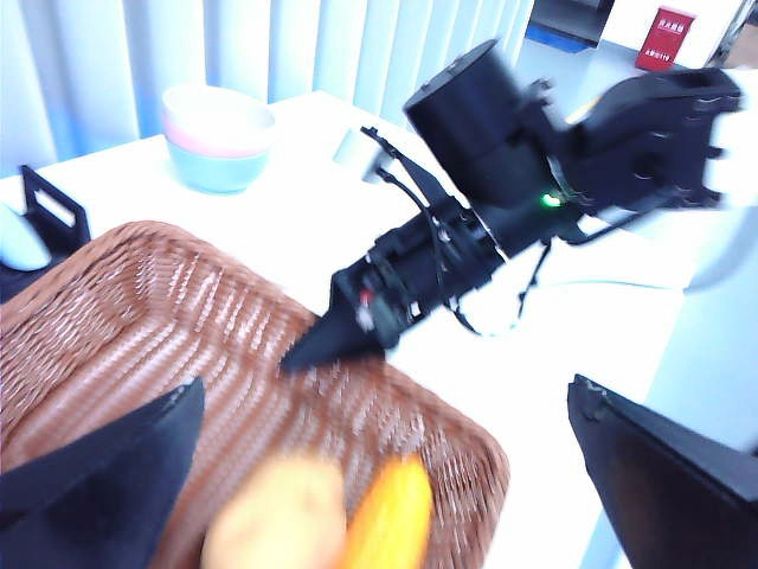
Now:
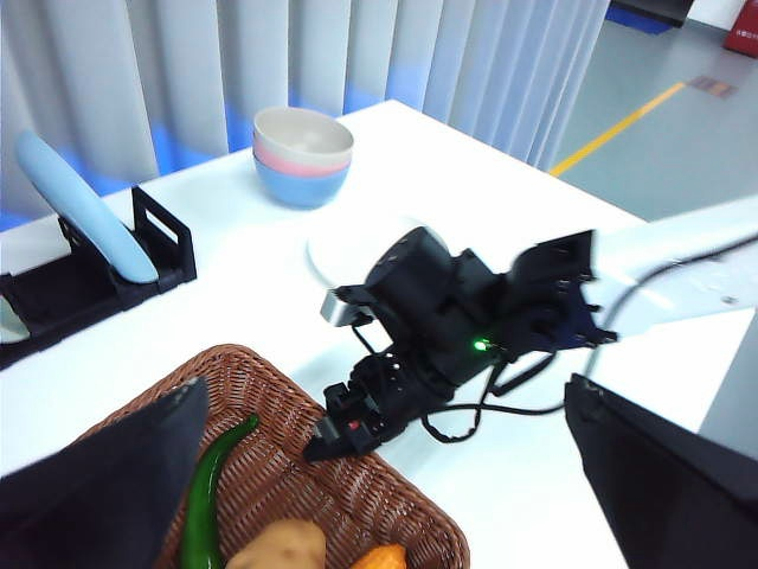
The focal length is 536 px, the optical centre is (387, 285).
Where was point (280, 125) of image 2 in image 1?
[193, 102]
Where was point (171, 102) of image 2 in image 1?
[69, 80]
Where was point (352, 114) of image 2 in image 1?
[276, 103]
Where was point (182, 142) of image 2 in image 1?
[86, 129]
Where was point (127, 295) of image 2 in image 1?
[11, 286]
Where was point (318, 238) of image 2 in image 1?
[240, 224]
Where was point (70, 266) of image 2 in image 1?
out of view
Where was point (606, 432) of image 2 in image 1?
on the gripper
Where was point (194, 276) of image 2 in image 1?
hidden
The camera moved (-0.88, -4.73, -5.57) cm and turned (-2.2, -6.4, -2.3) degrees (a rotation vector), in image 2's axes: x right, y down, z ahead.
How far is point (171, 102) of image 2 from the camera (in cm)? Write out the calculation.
Match in image 1: (69, 80)
Lens distortion: small
Without the rotation = (69, 80) rotated by (2.2, 6.4, 2.3) degrees = (149, 57)
Parallax in y = 57 - 102 = -45 px
Pixels from centre = 57 - 285 = -228 px
Depth = (focal length * move down - pixels from centre * move ahead) / parallax = (536 * (-4.73) - (-228) * (-5.57)) / (-45) = (-2535.28 - 1269.96) / (-45) = -3805.24 / (-45) = 84.6 cm
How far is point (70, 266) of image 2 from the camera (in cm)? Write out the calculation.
Match in image 1: out of view, so can't triangulate
Depth: about 65.2 cm
